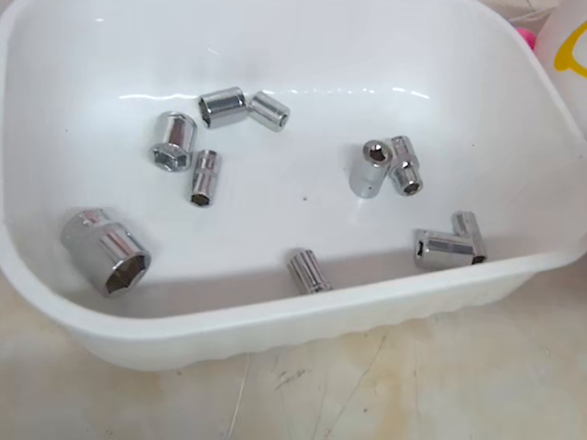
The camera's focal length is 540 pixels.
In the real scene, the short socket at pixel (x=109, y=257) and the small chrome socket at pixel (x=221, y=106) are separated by 0.099 meters, point to point.
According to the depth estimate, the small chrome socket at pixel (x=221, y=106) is 0.279 meters from the camera.
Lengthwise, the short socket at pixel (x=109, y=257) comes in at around 0.035 meters.
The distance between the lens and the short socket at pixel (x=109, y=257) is 0.213 meters.
